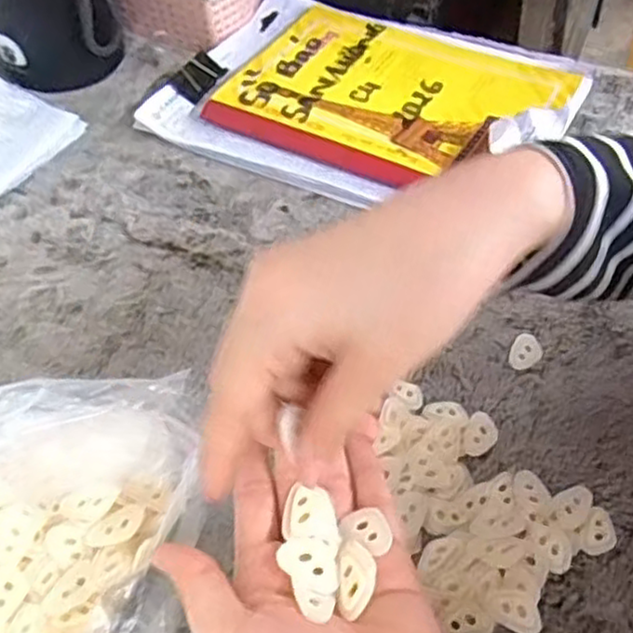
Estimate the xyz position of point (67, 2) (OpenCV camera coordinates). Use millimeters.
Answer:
(-185, -237, 566)

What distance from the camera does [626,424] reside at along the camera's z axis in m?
0.37

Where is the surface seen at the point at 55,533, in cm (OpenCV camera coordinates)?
(-11.5, 9.7, 33.5)

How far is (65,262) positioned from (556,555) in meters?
0.35

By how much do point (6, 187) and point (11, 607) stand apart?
315 millimetres

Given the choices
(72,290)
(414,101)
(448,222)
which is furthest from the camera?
(414,101)

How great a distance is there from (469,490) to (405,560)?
3.63 inches

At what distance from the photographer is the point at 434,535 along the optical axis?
1.128ft

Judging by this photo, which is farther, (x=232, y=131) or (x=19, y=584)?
(x=232, y=131)

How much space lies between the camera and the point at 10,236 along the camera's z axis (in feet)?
1.64

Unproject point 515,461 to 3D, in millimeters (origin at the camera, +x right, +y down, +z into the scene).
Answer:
(103, 75, 362)

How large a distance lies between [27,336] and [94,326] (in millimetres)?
38

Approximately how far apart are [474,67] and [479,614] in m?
0.42

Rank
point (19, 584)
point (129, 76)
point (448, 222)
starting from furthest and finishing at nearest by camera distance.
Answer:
1. point (129, 76)
2. point (19, 584)
3. point (448, 222)

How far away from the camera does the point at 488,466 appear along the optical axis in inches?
14.25

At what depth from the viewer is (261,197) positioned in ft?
1.67

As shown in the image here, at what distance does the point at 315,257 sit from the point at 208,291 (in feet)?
0.74

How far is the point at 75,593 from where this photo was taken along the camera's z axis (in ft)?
1.03

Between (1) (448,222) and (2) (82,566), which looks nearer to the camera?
(1) (448,222)

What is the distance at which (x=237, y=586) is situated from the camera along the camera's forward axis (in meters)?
0.28

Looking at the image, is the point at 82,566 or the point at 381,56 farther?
the point at 381,56

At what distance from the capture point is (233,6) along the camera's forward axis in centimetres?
61.8

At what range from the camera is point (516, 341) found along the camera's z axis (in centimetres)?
40.8
